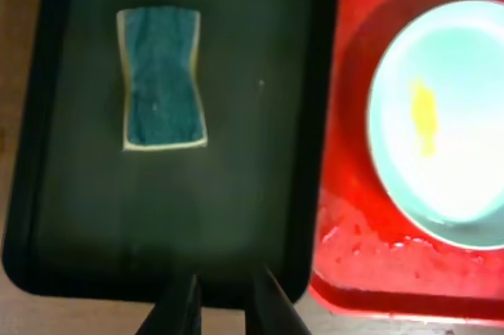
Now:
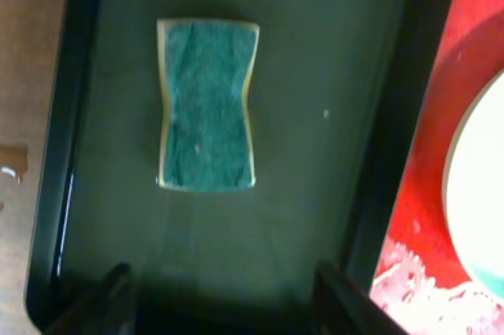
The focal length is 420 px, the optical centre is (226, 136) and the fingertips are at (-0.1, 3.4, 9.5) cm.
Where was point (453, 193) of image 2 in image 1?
[377, 147]
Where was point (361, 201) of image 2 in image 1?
[299, 153]
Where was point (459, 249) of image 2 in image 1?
[394, 200]
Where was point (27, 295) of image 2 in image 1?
[4, 259]
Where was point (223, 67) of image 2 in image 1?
[172, 41]
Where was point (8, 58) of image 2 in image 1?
out of view
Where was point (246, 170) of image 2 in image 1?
[198, 127]
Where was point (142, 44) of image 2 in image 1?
[104, 34]
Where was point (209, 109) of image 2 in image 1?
[163, 74]
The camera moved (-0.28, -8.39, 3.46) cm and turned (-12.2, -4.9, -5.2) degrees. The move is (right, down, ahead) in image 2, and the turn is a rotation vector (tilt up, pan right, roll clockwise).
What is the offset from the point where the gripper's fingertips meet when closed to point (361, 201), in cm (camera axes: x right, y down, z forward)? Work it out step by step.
In image 1: (299, 153)
Lens distortion: small
Without the rotation = (299, 153) rotated by (12.2, 4.9, 5.2) degrees = (340, 71)
Disparity in y = 71 − 201 = -130 px
Pixels from centre = 71 − 136 = -65 px
Depth = (focal length × move down − pixels from centre × move ahead) / disparity = (420 × (-8.39) − (-65) × 3.46) / (-130) = (-3523.8 − (-224.9)) / (-130) = -3298.9 / (-130) = 25.4 cm
Right of the camera = (x − centre x) × depth / focal length = (361 − 226) × 25.4 / 420 = 8.2 cm
Down from the camera = (y − centre y) × depth / focal length = (201 − 136) × 25.4 / 420 = 3.9 cm
Offset = (right, down, depth) − fingertips = (8.2, 3.9, 25.4) − (-0.1, 3.4, 9.5) = (8.3, 0.5, 15.9) cm
Would closing now pinch that exact spot? no
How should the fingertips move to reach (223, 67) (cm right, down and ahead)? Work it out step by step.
In image 1: (172, 41)
Lens distortion: small
Without the rotation = (172, 41) rotated by (12.2, 4.9, 5.2) degrees = (219, -62)
Disparity in y = -62 − 67 = -129 px
Pixels from centre = -62 − 136 = -198 px
Depth = (focal length × move down − pixels from centre × move ahead) / disparity = (420 × (-8.39) − (-198) × 3.46) / (-129) = (-3523.8 − (-685.08)) / (-129) = -2838.72 / (-129) = 22.0 cm
Right of the camera = (x − centre x) × depth / focal length = (223 − 226) × 22.0 / 420 = -0.2 cm
Down from the camera = (y − centre y) × depth / focal length = (67 − 136) × 22.0 / 420 = -3.6 cm
Offset = (right, down, depth) − fingertips = (-0.2, -3.6, 22.0) − (-0.1, 3.4, 9.5) = (-0.1, -7.0, 12.5) cm
Would closing now pinch that exact spot? no
